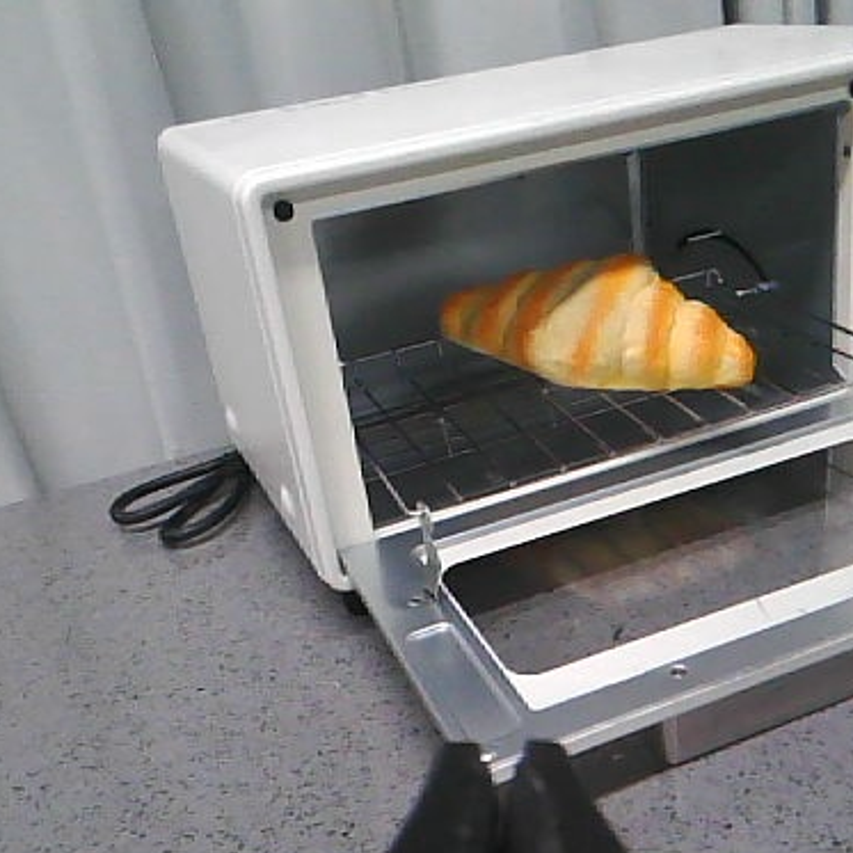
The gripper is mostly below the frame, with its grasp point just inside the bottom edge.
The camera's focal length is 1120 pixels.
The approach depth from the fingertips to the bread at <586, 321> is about 40.1 centimeters.
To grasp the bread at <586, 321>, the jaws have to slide right.
